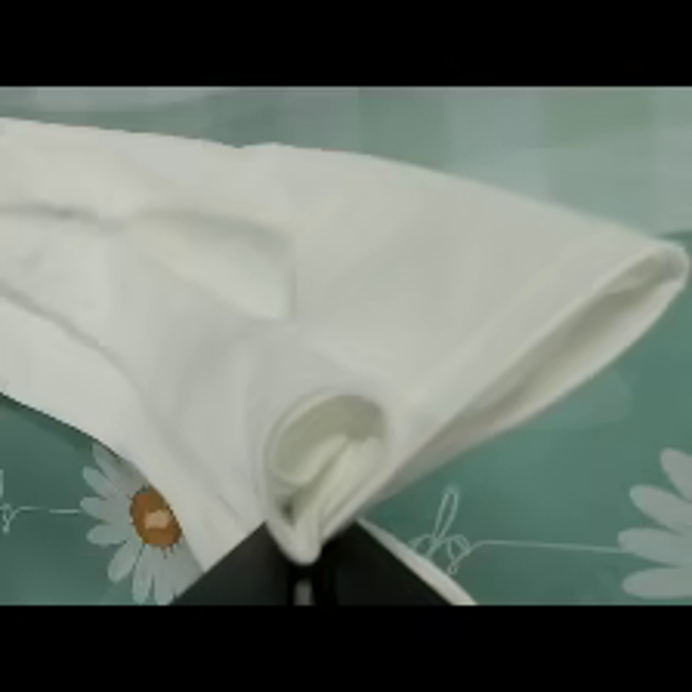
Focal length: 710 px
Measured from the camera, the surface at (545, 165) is 29.4 cm away.
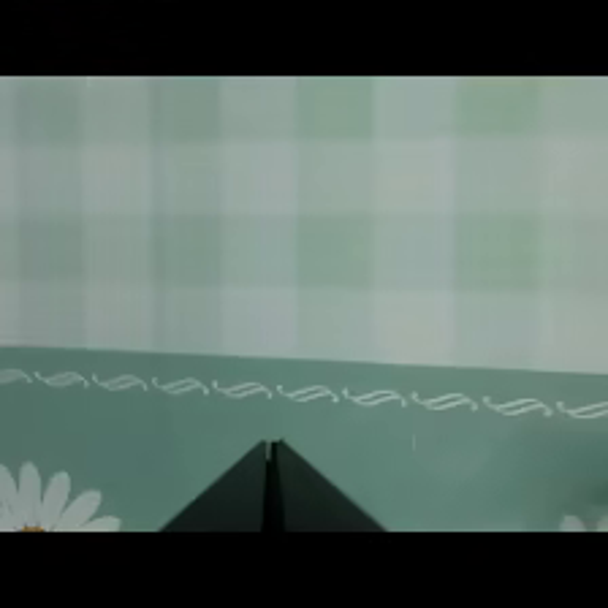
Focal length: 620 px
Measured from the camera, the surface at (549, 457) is 33.4 cm away.
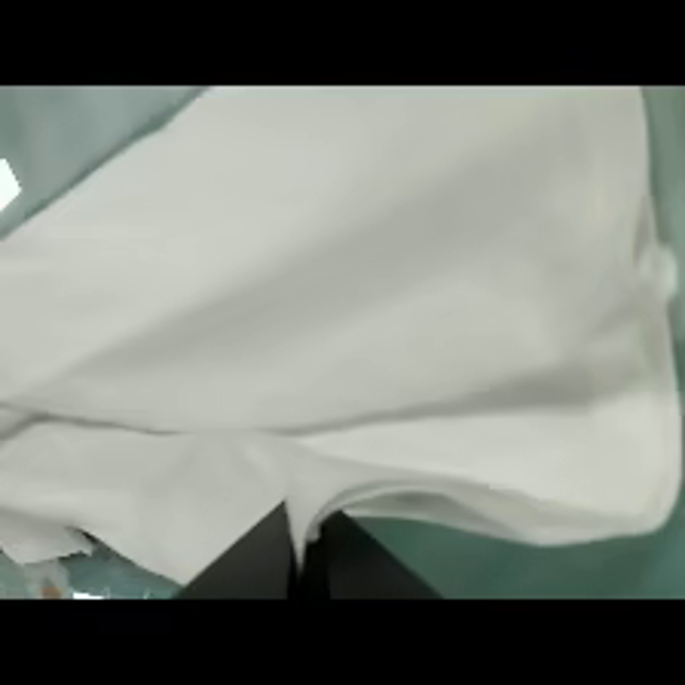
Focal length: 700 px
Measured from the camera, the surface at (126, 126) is 39.2 cm away.
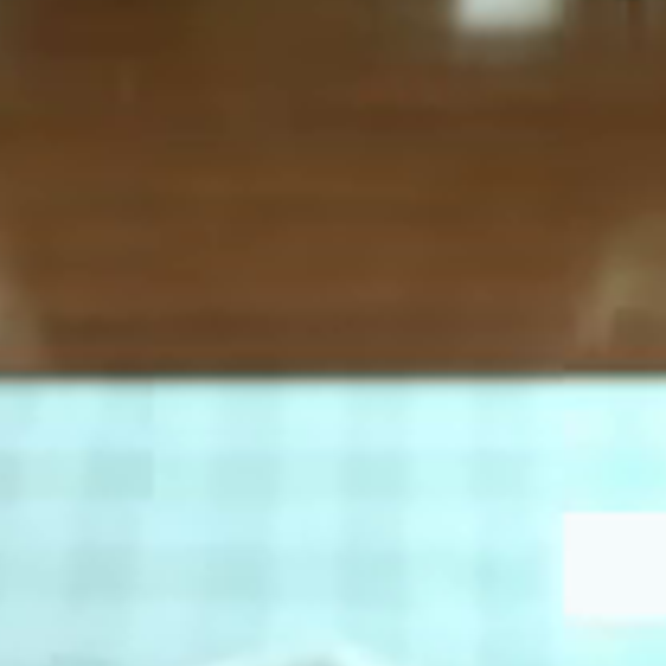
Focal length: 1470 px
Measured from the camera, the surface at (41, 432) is 94.3 cm away.
